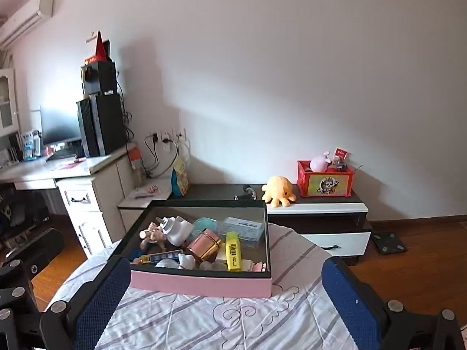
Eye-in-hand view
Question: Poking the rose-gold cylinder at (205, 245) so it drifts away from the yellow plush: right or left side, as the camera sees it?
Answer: right

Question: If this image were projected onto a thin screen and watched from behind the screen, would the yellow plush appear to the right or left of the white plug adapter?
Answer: left

